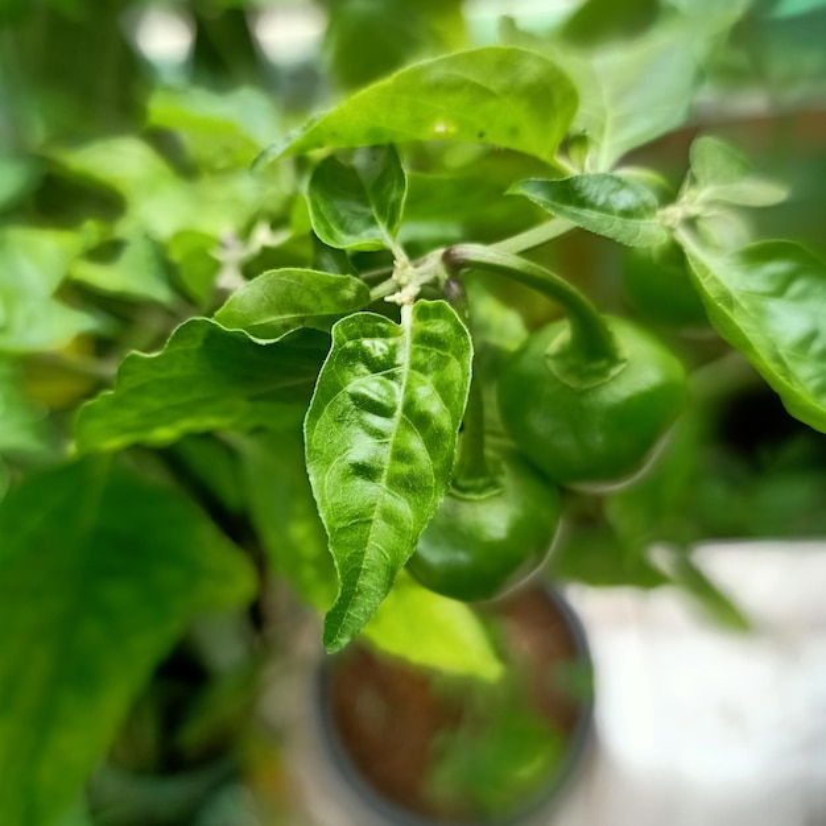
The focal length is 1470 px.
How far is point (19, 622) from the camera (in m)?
0.34
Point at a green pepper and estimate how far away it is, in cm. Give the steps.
Position in the image: (579, 381)
Edges: (474, 244), (643, 466)
Apparent size = sqrt((643 - 474)^2 + (466 - 244)^2) = 279 px
True size: about 5.1 cm
Distance = focal length * true size / apparent size = 1470 * 5.1 / 279 = 26.9 cm
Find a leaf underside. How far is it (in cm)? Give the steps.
Position in the image: (451, 107)
Edges: (256, 160), (575, 91)
Apparent size = sqrt((575 - 256)^2 + (160 - 91)^2) = 326 px
True size: about 5.8 cm
Distance = focal length * true size / apparent size = 1470 * 5.8 / 326 = 26.2 cm
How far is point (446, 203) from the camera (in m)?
0.32
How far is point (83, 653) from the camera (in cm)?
35.3
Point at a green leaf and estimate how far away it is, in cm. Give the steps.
Position in the image: (384, 446)
Edges: (342, 647), (416, 304)
Apparent size = sqrt((416 - 342)^2 + (647 - 304)^2) = 351 px
True size: about 5.5 cm
Distance = focal length * true size / apparent size = 1470 * 5.5 / 351 = 23.0 cm
